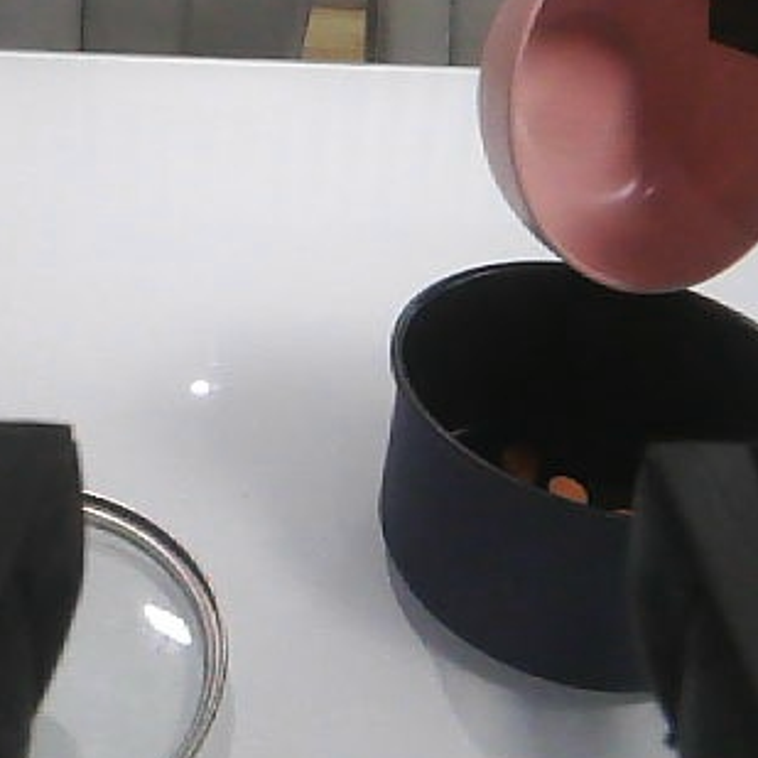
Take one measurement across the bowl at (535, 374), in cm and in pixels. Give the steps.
Physical size ≈ 16.9 cm
Edge pixels: (425, 608), (707, 300)
Size in pixels = √((707 − 425)² + (608 − 300)²) = 418 px
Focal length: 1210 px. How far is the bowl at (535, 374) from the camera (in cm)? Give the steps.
Depth = focal length × physical size ÷ size in pixels = 1210 × 16.9 ÷ 418 = 48.9 cm
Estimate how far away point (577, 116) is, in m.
0.45
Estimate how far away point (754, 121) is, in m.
0.44
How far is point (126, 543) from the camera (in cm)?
47.1
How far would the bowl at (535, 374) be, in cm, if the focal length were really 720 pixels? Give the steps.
Depth = focal length × physical size ÷ size in pixels = 720 × 16.9 ÷ 418 = 29.1 cm
